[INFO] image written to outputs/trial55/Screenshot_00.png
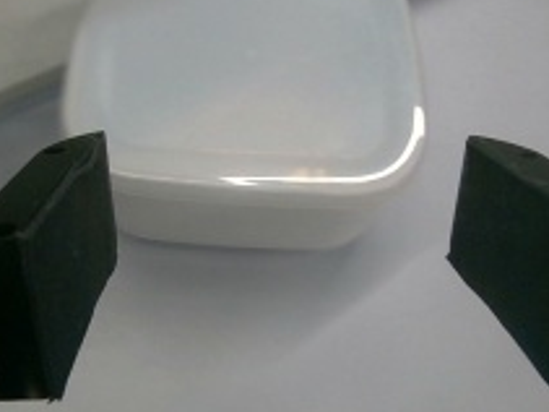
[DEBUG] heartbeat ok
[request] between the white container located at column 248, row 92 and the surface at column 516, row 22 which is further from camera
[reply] surface at column 516, row 22
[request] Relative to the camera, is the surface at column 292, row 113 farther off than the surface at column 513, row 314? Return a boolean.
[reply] true
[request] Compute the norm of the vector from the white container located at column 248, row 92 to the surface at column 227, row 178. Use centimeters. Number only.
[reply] 3.4
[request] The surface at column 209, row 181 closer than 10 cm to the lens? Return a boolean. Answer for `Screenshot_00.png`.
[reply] false
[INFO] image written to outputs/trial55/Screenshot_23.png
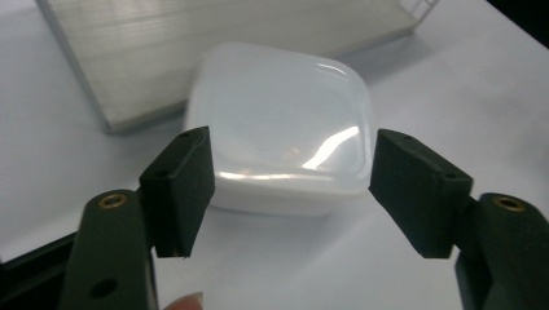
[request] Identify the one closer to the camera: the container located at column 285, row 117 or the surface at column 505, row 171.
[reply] container located at column 285, row 117
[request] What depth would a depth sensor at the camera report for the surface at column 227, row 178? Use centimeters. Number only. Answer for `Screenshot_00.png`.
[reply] 17.7
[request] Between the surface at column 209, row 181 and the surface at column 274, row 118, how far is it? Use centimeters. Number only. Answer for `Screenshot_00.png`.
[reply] 3.1
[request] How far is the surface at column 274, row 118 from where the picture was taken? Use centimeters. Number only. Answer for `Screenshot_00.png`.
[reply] 18.8
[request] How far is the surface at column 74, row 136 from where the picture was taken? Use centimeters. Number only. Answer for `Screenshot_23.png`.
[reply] 20.4
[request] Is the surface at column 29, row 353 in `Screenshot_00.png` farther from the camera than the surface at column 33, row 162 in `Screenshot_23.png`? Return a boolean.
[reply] false
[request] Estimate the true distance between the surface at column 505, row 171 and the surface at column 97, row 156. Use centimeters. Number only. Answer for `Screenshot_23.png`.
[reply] 38.3
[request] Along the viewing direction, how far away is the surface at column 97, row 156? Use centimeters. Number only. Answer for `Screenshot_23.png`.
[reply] 20.1
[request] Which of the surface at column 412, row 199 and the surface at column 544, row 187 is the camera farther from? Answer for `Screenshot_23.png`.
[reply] surface at column 544, row 187
